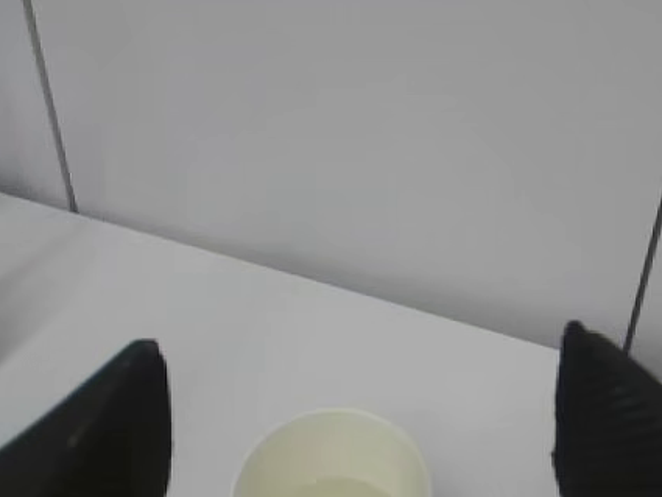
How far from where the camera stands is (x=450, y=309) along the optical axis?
49.4 cm

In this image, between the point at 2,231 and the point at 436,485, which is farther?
the point at 2,231

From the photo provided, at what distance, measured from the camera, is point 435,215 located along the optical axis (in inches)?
17.91

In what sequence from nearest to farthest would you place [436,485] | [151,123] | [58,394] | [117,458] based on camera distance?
[117,458]
[436,485]
[58,394]
[151,123]

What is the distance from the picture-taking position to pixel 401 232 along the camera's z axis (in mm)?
475

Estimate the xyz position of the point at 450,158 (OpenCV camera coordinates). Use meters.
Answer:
(0.068, -0.051, 0.427)

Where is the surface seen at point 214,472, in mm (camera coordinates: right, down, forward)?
(-59, 113, 395)

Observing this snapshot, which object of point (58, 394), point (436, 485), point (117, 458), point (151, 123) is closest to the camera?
point (117, 458)

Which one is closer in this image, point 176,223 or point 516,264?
point 516,264

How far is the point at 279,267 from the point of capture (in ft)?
1.78

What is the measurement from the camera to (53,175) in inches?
23.45

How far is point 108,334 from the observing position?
0.48 meters

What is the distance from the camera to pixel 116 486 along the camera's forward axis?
0.10m

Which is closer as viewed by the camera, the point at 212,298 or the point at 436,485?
the point at 436,485

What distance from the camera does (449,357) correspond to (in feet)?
1.48

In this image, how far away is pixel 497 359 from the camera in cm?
44.9

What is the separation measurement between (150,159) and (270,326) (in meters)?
0.15

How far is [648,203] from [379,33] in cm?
16.6

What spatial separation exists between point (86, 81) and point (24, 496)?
0.48m

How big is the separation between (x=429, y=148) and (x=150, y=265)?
0.22 meters

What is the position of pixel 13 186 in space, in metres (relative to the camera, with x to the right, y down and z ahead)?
(-0.253, -0.050, 0.627)

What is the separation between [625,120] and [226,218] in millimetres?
279

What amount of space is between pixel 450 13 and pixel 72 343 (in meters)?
0.29
